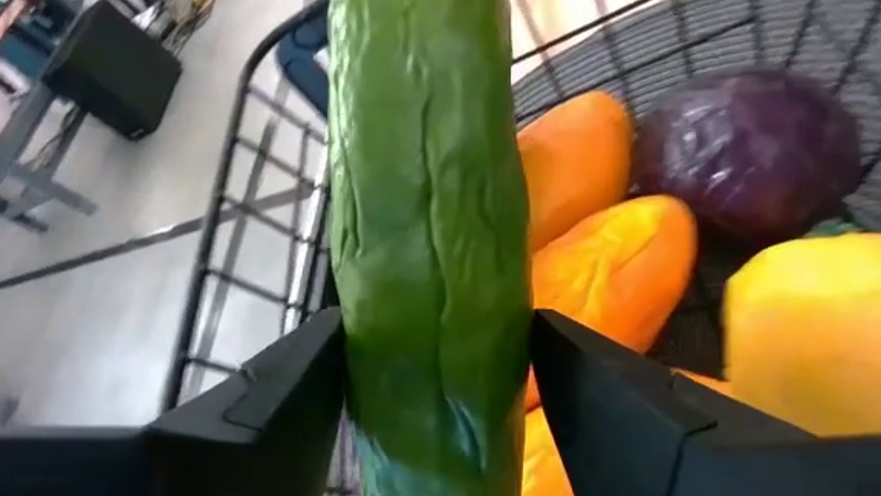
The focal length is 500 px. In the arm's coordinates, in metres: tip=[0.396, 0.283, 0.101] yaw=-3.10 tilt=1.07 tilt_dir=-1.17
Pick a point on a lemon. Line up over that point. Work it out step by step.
Lemon: pixel (814, 334)
Where the gripper would land: (450, 332)
Offset right in the image ≈ 0.066 m
Offset up in the image ≈ -0.007 m
Image right, in the arm's axes = (cos(yaw), sin(yaw)) = (cos(-3.10), sin(-3.10)) = (-0.999, -0.042)
Image up, in the arm's axes = (-sin(yaw), cos(yaw)) = (0.042, -0.999)
Move = offset right * image right + offset up * image up = 0.066 * (-0.999, -0.042) + (-0.007) * (0.042, -0.999) = (-0.066, 0.004) m
New position = tip + move = (0.396, 0.283) + (-0.066, 0.004) = (0.330, 0.287) m
Length of the move = sqrt((-0.066)^2 + 0.004^2) = 0.066 m
Already lined up (within 0.02 m)? 0.066 >= 0.02, so no
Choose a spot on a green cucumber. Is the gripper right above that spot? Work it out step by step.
Green cucumber: pixel (424, 196)
Where the gripper would land: (450, 332)
Offset right in the image ≈ 0.016 m (as if seen from straight overhead; perspective puts the point's pixel left of the landing spot)
Offset up in the image ≈ 0.005 m
Image right, in the arm's axes = (cos(yaw), sin(yaw)) = (cos(-3.10), sin(-3.10)) = (-0.999, -0.042)
Image up, in the arm's axes = (-sin(yaw), cos(yaw)) = (0.042, -0.999)
Move = offset right * image right + offset up * image up = 0.016 * (-0.999, -0.042) + 0.005 * (0.042, -0.999) = (-0.016, -0.006) m
New position = tip + move = (0.396, 0.283) + (-0.016, -0.006) = (0.380, 0.277) m
Length of the move = sqrt((-0.016)^2 + (-0.006)^2) = 0.017 m
Lined up (within 0.02 m)? 0.017 < 0.02, so yes
